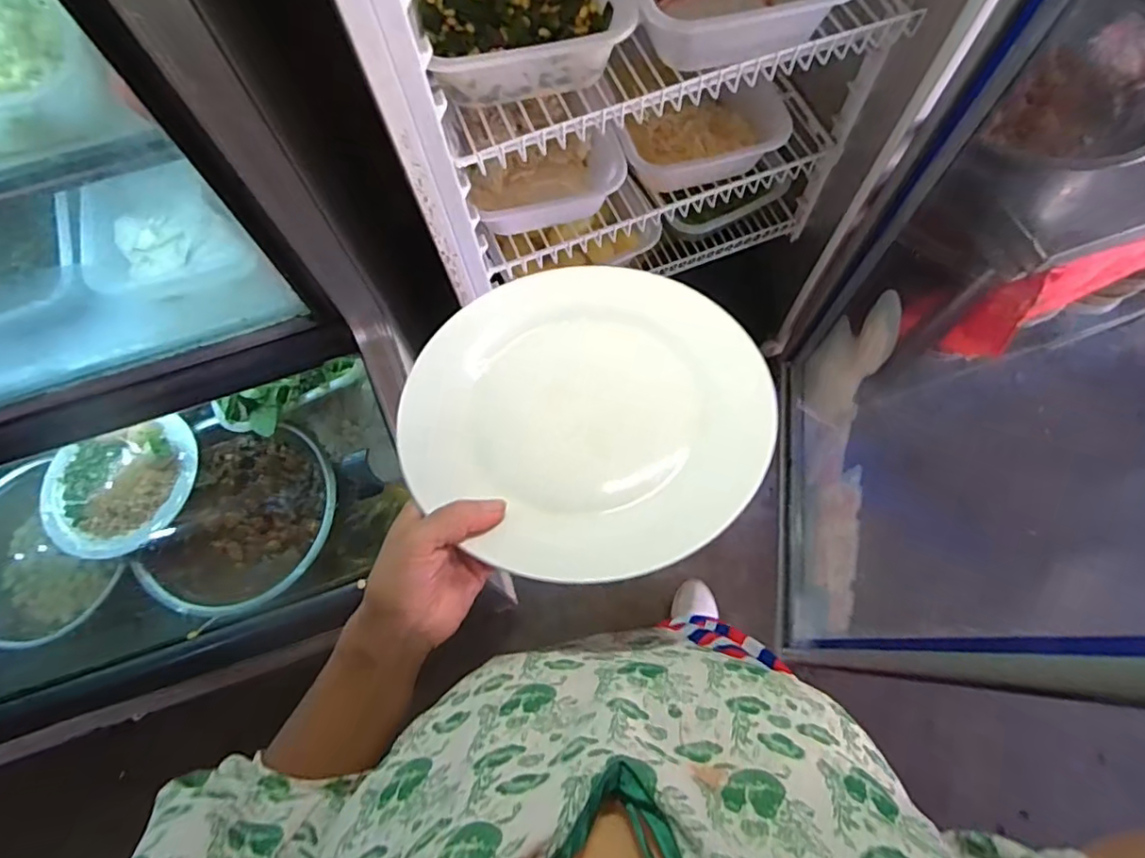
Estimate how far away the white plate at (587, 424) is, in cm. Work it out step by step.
Edges: (396, 424), (777, 424)
Actual span ≈ 26.0 cm
Apparent span = 777 - 396 = 381 px
Focal length ≈ 580 px
Depth = focal length * actual span / apparent span = 580 * 26.0 / 381 = 39.6 cm
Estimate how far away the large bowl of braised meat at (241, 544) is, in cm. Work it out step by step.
Edges: (293, 425), (193, 617)
Actual span ≈ 35.2 cm
Apparent span = sqrt((293 - 193)^2 + (617 - 425)^2) = 216 px
Depth = focal length * actual span / apparent span = 580 * 35.2 / 216 = 94.5 cm
